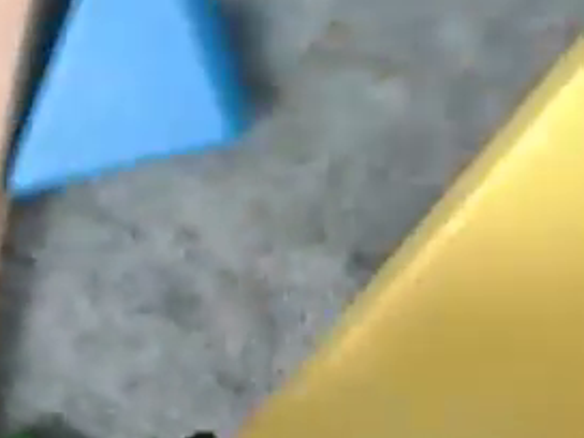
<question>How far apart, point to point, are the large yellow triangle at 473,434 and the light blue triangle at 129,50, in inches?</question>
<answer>2.6in</answer>
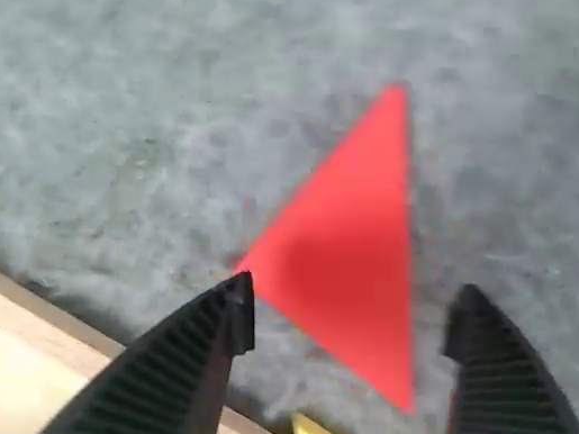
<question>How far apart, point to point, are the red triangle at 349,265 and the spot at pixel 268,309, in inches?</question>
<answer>1.1in</answer>
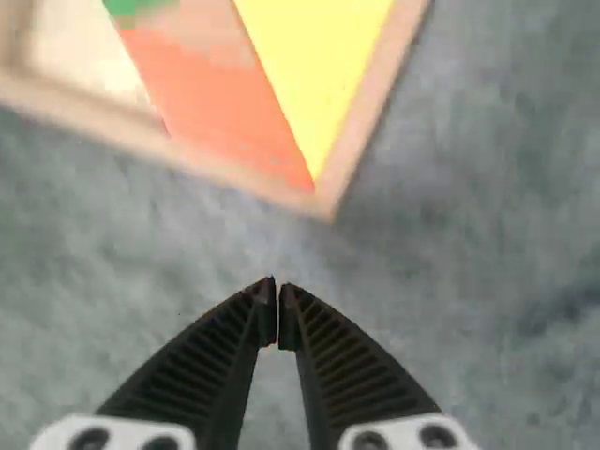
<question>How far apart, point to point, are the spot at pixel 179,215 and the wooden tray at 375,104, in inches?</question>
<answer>3.4in</answer>
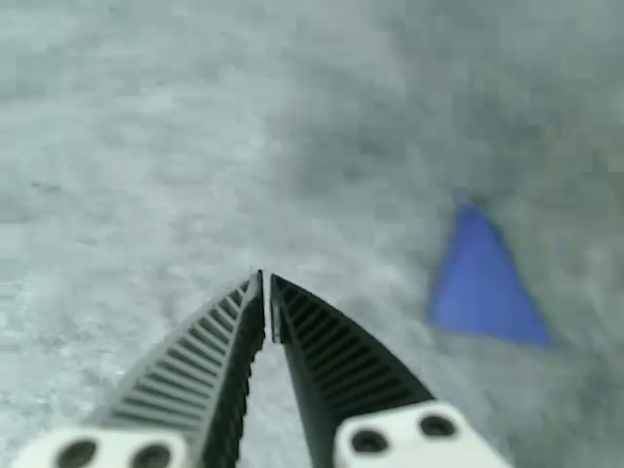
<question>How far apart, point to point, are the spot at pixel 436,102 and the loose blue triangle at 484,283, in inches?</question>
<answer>2.5in</answer>
